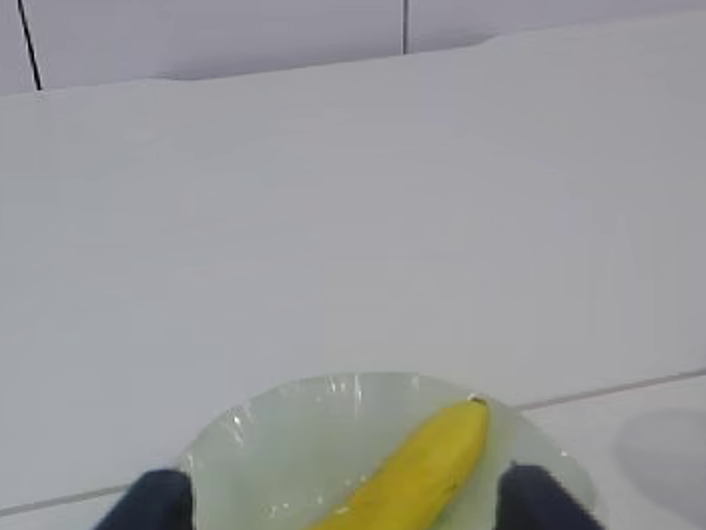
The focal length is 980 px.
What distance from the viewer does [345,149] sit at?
91.3 cm

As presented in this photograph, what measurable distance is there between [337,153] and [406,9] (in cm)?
26.7

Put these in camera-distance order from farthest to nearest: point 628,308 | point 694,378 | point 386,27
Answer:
point 386,27 > point 628,308 > point 694,378

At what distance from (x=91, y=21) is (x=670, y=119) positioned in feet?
1.909

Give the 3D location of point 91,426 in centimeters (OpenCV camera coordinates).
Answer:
(-16.2, 10.0, 60.5)

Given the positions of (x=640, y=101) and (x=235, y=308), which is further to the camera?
(x=640, y=101)

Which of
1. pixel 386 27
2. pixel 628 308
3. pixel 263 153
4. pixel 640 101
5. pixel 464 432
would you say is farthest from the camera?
pixel 386 27

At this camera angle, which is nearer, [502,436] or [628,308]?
[502,436]

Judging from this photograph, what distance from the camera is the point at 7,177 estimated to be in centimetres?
88.3

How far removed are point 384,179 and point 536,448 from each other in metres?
0.399

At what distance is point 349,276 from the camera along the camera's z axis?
29.06 inches

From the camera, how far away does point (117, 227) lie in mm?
806

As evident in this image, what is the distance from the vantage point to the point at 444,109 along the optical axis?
0.982 m

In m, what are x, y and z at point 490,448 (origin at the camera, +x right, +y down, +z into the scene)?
(0.072, 0.097, 0.522)

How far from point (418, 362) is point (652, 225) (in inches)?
10.06

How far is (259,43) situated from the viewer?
3.501 ft

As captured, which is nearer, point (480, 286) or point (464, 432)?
point (464, 432)

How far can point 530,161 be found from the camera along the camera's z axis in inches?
34.89

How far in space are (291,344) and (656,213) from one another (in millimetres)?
331

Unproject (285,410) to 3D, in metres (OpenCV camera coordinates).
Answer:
(-0.037, 0.080, 0.539)

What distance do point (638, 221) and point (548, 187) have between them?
8.5 cm

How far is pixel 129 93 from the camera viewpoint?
40.65 inches

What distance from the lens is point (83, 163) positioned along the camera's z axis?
2.958ft
